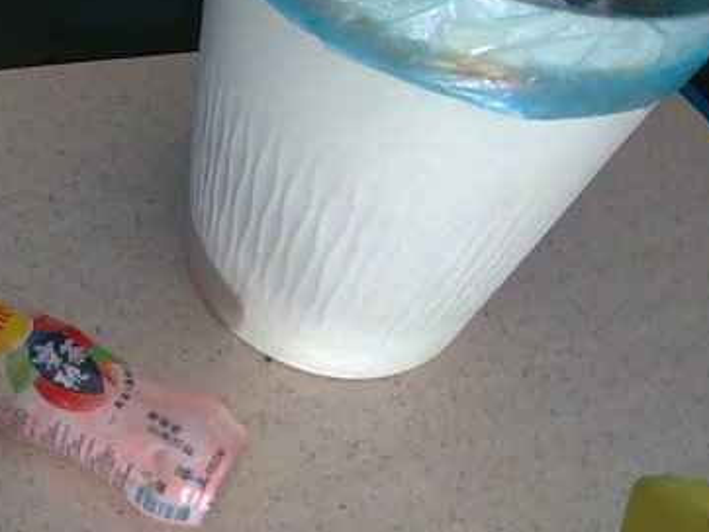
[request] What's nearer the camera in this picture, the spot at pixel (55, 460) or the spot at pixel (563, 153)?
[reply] The spot at pixel (563, 153)
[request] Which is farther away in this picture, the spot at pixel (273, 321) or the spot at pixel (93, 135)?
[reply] The spot at pixel (93, 135)
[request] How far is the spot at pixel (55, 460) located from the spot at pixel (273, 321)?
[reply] 0.151 m
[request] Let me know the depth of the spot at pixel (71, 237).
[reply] 0.519 m
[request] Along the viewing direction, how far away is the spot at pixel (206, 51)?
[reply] 0.384 m
